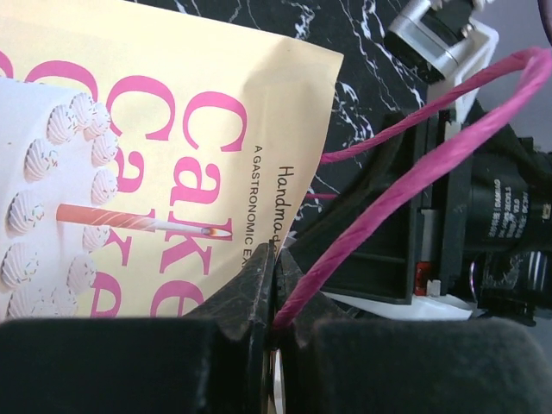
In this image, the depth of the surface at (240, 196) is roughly 15.7 cm.
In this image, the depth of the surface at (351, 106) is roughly 43.4 cm.
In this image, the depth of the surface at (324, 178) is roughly 40.6 cm.
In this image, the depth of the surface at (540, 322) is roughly 58.7 cm.
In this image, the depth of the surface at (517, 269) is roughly 36.1 cm.
